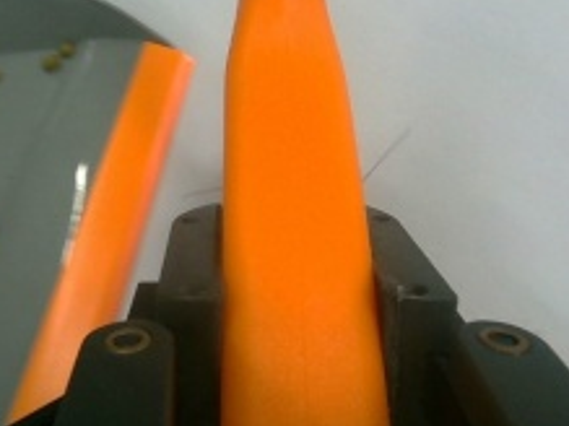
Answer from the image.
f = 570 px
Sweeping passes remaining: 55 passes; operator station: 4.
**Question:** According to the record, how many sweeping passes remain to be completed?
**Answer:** 55 passes

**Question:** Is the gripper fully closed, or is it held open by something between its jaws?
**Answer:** The gripper is held partly open by an object between its jaws.

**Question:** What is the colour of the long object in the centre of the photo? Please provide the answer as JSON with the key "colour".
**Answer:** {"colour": "orange"}

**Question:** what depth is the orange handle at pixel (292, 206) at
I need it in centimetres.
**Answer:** Roughly 9 centimetres.

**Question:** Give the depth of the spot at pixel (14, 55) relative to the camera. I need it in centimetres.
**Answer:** Roughly 19 centimetres.

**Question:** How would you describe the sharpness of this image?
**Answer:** The image is somewhat soft and blurry, with little fine detail.

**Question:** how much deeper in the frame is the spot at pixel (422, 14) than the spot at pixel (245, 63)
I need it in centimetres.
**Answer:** 9 centimetres.

